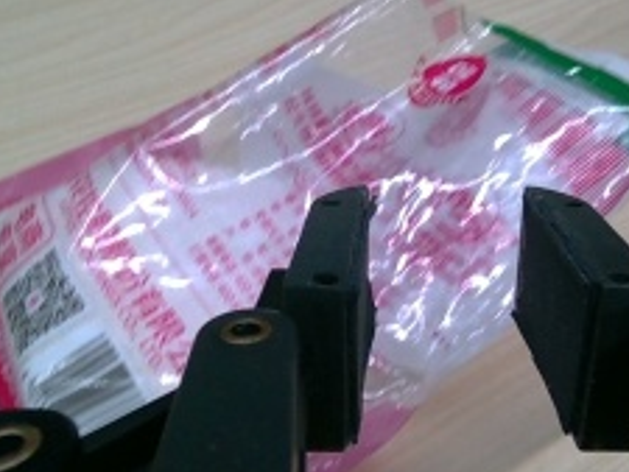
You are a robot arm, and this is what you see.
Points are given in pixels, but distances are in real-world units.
<question>Distance of the spot at pixel 582,344 relative to the spot at pixel 462,277?</question>
<answer>8.2 cm.</answer>
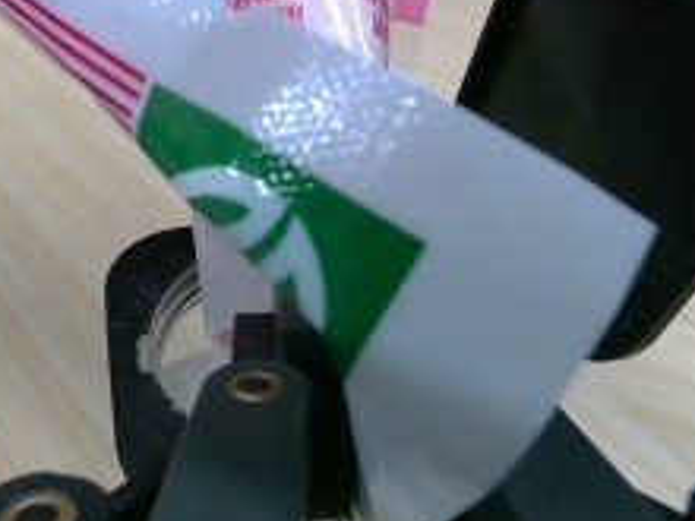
<question>Distance of the spot at pixel 45,244 relative to the spot at pixel 187,478?</question>
<answer>24.1 cm.</answer>
